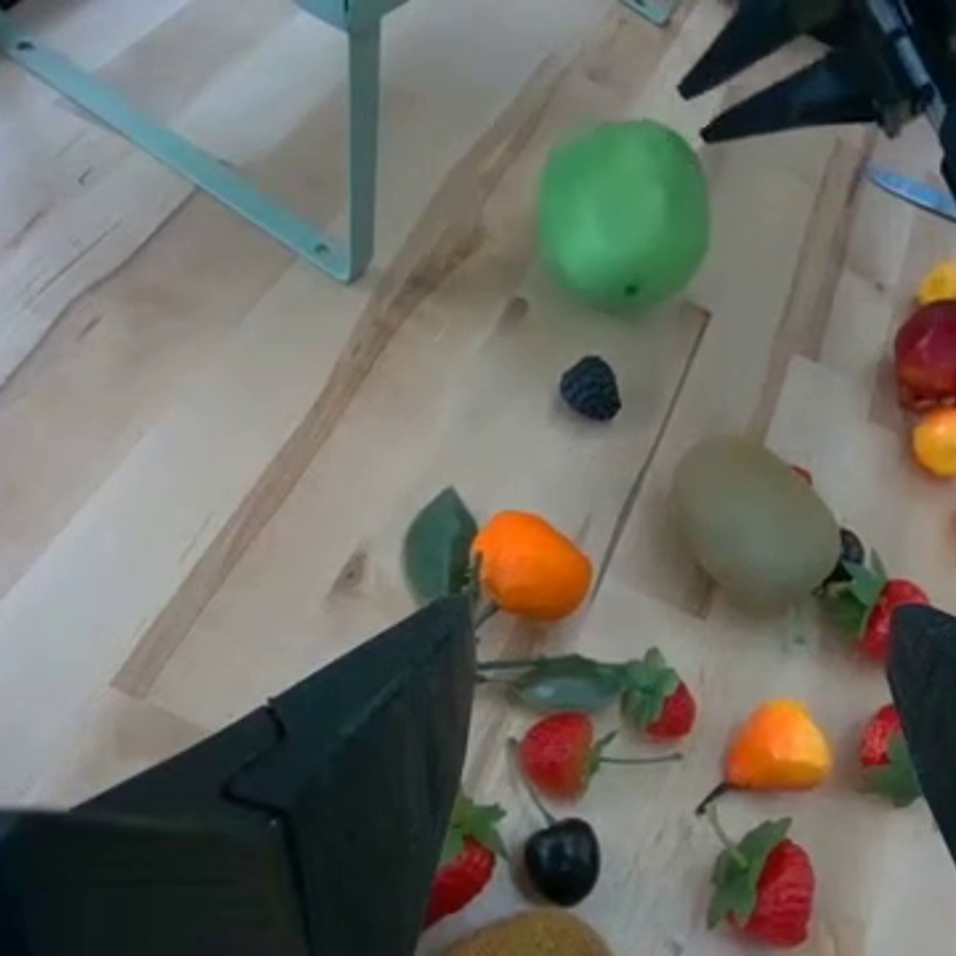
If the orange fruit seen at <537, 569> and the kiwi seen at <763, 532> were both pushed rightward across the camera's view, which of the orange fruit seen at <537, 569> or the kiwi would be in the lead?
the kiwi

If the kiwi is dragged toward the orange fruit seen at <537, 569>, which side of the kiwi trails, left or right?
right

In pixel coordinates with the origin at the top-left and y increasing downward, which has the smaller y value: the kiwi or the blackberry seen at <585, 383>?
the blackberry

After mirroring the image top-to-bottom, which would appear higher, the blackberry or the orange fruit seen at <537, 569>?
the orange fruit

